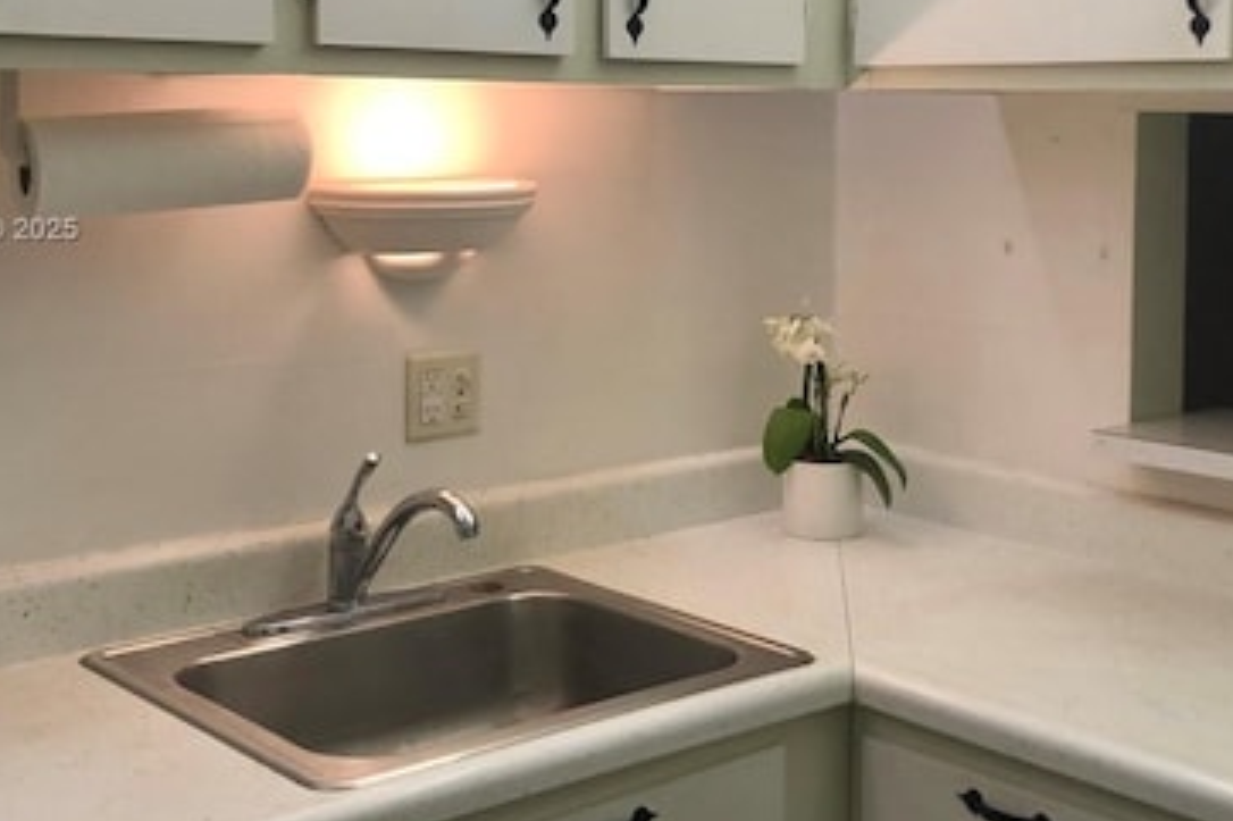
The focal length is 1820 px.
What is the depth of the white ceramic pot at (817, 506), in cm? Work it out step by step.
Edge pixels: (781, 502), (864, 502)
True size ≈ 11.5 cm
Apparent size = 864 - 781 = 83 px
Depth = focal length * true size / apparent size = 1820 * 11.5 / 83 = 252.2 cm
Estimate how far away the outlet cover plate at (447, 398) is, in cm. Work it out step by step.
Edge pixels: (442, 353), (442, 441)
True size ≈ 11.2 cm
Apparent size = 441 - 353 = 88 px
Depth = focal length * true size / apparent size = 1820 * 11.2 / 88 = 231.6 cm
